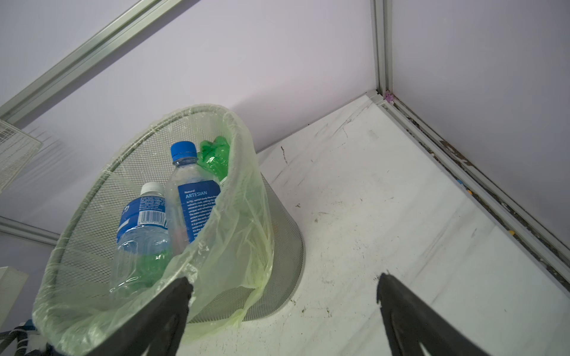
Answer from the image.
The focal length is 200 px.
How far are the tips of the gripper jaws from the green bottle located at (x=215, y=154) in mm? 245 millimetres
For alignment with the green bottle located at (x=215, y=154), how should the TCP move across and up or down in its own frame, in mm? left by 103 millimetres, then down by 24 millimetres
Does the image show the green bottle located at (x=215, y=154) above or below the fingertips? above
